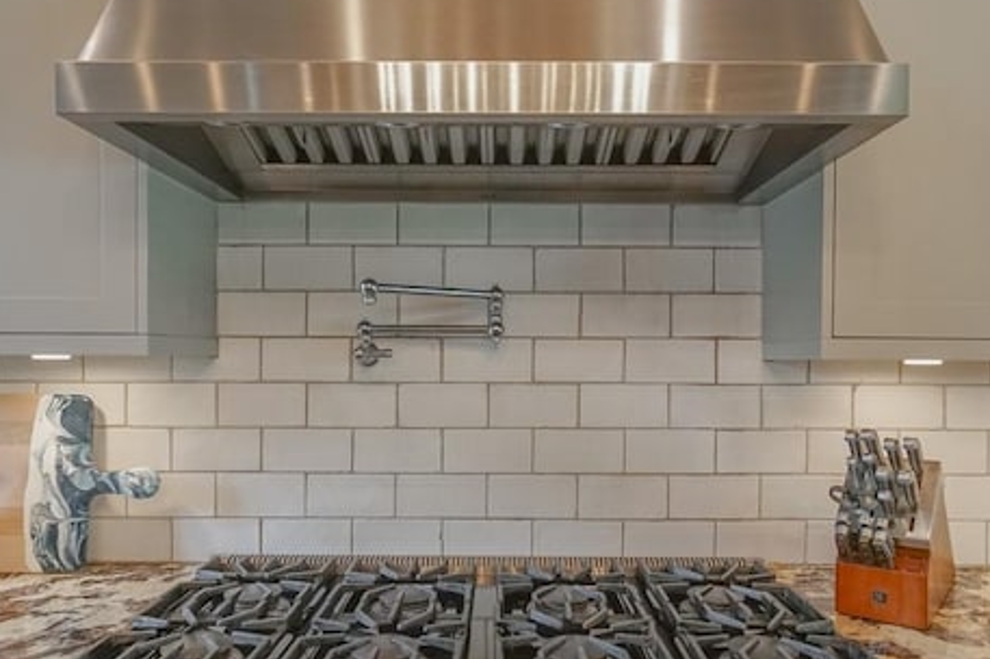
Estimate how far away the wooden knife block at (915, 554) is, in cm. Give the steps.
Edge pixels: (927, 459), (926, 630)
Real span ~ 28.8 cm
Span in the image = sqrt((927 - 926)**2 + (630 - 459)**2) = 171 px
Focal length ~ 850 px
Depth = focal length * real span / span in the image = 850 * 28.8 / 171 = 143.2 cm
